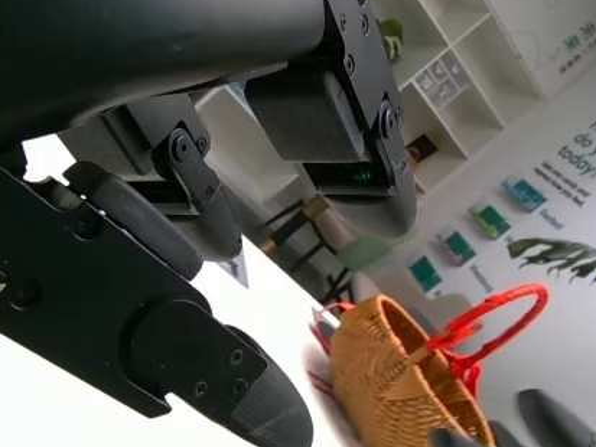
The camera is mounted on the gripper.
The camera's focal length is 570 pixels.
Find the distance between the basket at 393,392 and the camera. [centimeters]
Roughly 49.5 cm from the viewpoint.
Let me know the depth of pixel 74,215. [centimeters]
I'd say 8.1 cm.
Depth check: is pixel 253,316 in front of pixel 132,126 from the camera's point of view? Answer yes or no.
No.
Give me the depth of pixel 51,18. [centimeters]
Somewhere near 5.8 cm.
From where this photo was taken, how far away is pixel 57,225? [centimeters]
Close to 7.9 cm.
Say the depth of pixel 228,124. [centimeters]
Roughly 395.7 cm.
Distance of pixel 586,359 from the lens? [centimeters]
I'd estimate 268.6 cm.
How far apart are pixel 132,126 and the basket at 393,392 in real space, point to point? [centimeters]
Roughly 41.7 cm.
